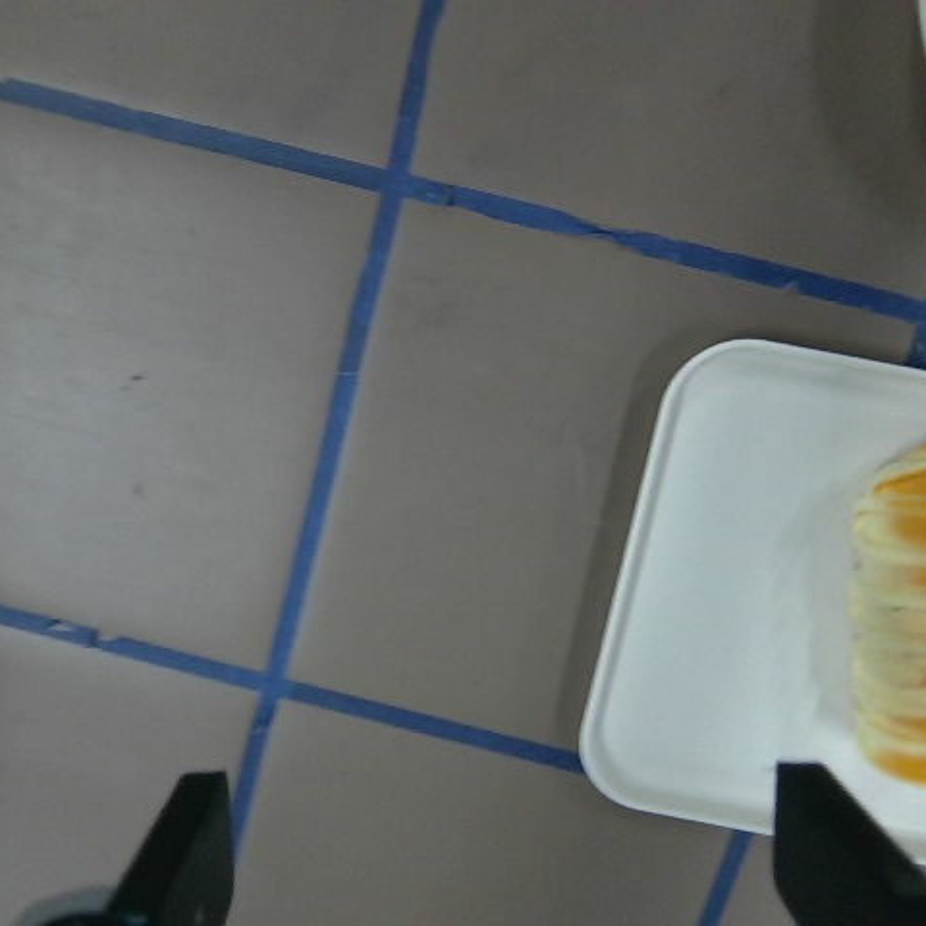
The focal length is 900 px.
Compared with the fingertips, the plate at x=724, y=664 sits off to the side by 5 inches right.
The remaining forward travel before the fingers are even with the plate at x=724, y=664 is 10 inches.
